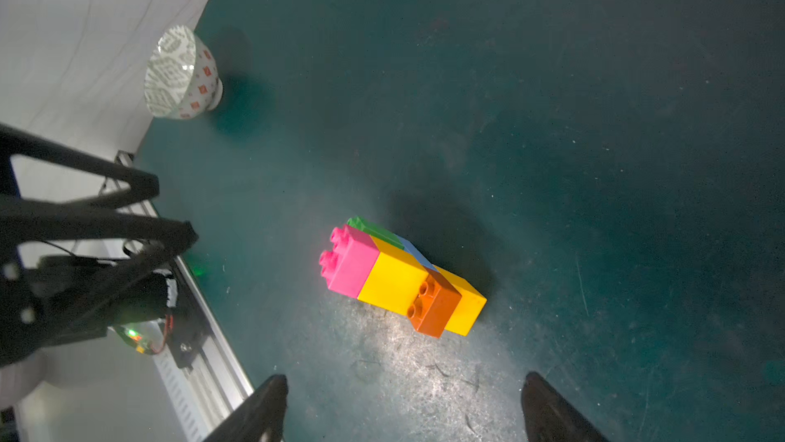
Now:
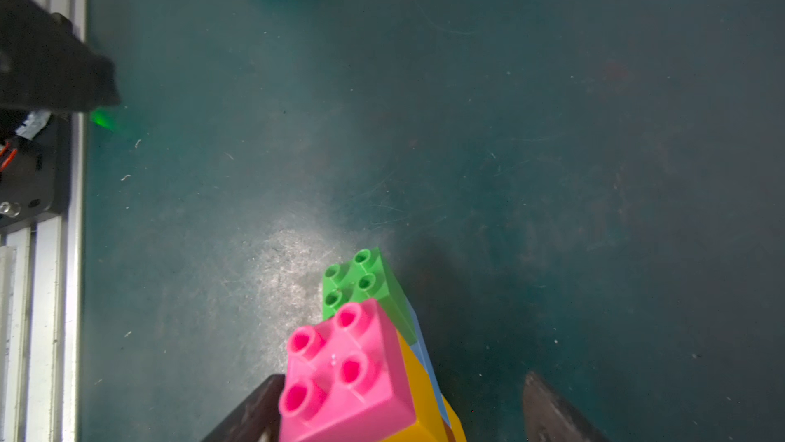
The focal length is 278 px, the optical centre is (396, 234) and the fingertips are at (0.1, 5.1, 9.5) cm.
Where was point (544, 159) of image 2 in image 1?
[428, 102]
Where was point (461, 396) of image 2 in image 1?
[458, 265]
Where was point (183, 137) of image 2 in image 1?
[243, 246]
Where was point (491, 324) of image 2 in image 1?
[453, 214]
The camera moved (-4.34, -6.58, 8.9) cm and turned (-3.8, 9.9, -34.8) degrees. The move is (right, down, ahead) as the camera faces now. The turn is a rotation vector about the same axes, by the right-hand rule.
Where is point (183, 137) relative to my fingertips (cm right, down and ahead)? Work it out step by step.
Same point in image 1: (243, 246)
Lens distortion: small, but non-square pixels can throw off triangulation
Depth by eye ≈ 23.6 cm
Right of the camera ≈ -18.1 cm
Down from the camera ≈ -7.6 cm
From the fingertips = (right, down, depth) − fingertips = (-18.1, -7.6, 23.6) − (0.1, 5.1, 9.5) = (-18.2, -12.7, 14.1) cm
Between the fingers? no
